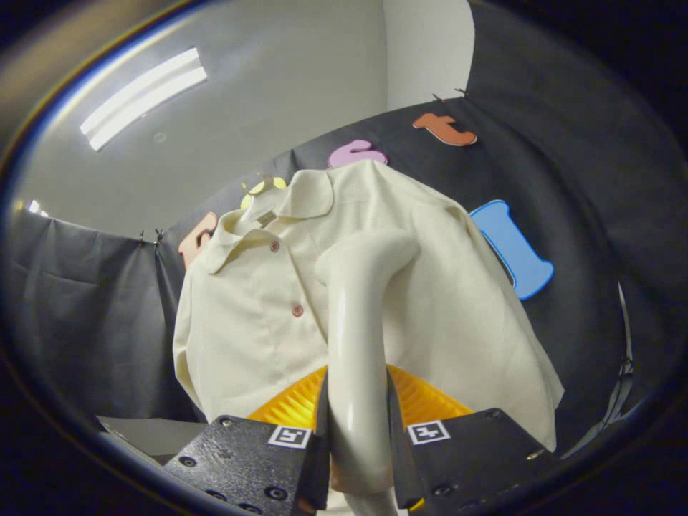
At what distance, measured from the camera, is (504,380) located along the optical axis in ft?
0.471

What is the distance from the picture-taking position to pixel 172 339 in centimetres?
65.9

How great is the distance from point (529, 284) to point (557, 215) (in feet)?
0.929

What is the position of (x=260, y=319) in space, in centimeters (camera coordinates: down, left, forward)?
(8.1, 9.8, 25.2)

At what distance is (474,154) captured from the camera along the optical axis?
638 millimetres

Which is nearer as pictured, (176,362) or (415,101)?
(176,362)

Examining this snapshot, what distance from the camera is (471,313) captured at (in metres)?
0.187

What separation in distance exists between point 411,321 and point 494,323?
0.080 m

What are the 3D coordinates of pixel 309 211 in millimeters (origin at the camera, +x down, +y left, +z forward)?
(-70, 47, 305)

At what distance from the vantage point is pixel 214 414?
0.201 metres

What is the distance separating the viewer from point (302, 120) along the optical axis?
1710 mm

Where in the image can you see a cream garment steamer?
[355, 337]

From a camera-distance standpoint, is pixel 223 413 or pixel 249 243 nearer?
pixel 223 413

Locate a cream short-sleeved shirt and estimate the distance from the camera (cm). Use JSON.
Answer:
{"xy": [254, 315], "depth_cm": 25.7}

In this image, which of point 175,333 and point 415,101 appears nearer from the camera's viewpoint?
point 175,333

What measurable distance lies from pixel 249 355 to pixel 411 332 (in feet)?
0.596

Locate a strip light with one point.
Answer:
[143, 97]

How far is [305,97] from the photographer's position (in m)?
1.500

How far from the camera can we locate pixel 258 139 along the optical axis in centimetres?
168.0

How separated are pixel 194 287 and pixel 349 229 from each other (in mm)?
270
